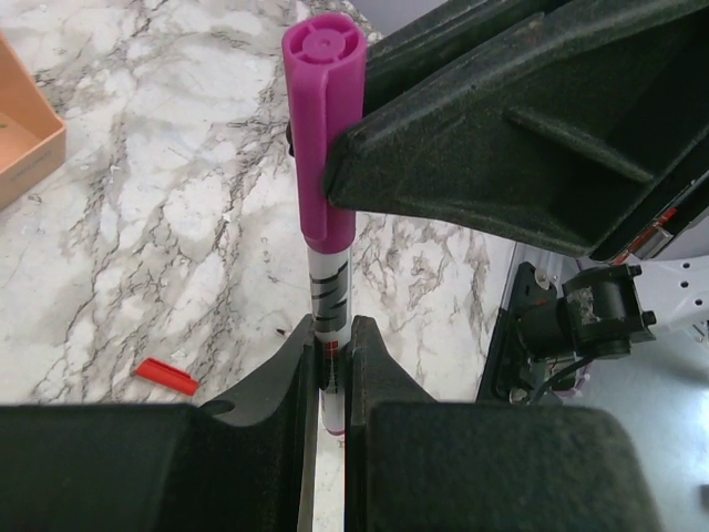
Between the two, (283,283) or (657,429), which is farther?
(657,429)

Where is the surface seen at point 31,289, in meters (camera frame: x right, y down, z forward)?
(-0.211, 0.012, 0.277)

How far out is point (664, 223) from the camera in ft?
0.363

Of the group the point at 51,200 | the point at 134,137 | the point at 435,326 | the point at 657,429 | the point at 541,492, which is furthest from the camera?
the point at 657,429

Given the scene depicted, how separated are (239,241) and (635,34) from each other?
32.5 centimetres

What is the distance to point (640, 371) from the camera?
2.146ft

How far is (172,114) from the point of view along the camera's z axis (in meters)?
0.372

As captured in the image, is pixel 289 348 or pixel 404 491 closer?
pixel 404 491

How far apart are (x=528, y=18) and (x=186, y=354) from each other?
1.001 ft

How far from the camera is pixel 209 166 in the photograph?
0.376 meters

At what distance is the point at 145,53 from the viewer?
1.239 feet

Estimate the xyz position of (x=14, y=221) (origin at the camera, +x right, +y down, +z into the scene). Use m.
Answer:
(-0.227, -0.034, 0.284)

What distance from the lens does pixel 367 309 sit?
0.417 meters

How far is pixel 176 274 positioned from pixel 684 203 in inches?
12.34

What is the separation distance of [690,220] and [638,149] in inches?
0.99

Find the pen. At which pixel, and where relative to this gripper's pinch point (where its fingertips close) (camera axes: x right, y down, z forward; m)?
(328, 290), offset (0.000, -0.014, -0.050)

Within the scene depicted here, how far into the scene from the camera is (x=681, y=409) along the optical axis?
686 mm

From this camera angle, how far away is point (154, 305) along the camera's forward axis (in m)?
0.314

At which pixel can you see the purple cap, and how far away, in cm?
[324, 133], 6.8 cm
